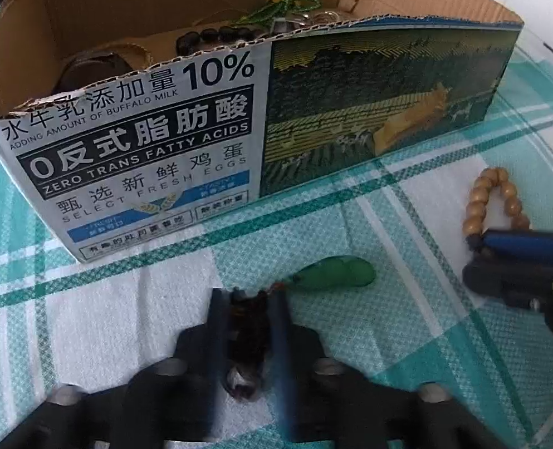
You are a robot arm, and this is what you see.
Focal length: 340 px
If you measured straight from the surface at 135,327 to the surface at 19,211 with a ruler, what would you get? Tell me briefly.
About 9.2 centimetres.
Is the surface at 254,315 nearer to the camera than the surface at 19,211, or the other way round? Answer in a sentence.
The nearer one is the surface at 254,315.
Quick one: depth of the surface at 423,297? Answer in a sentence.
The surface at 423,297 sits about 13.4 centimetres away.
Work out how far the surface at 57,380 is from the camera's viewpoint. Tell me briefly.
About 9.9 centimetres from the camera.
